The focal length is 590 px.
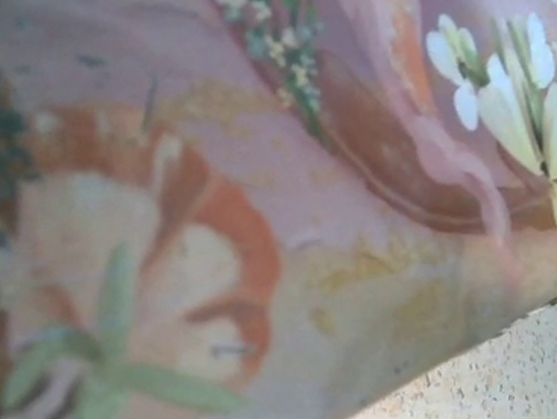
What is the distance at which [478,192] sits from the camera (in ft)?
0.223

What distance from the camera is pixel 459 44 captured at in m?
0.073

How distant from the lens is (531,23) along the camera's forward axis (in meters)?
0.091

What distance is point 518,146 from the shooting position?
3.10 inches

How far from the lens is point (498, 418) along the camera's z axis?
23.4 centimetres

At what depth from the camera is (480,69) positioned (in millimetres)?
76

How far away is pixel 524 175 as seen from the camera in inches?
3.08

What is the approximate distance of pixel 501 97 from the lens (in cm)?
7.8

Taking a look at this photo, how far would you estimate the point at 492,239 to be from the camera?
0.222ft
